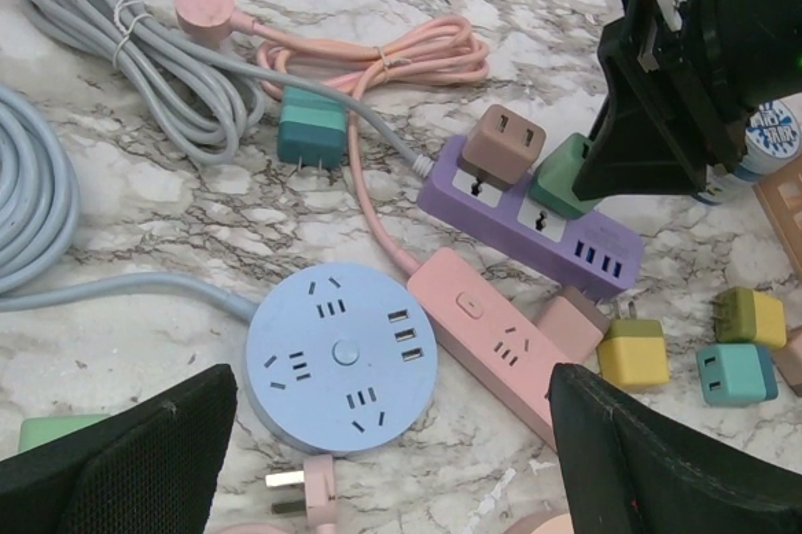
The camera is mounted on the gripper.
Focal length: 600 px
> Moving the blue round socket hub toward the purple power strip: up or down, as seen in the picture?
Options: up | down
up
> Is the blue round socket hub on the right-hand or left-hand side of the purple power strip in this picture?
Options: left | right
left
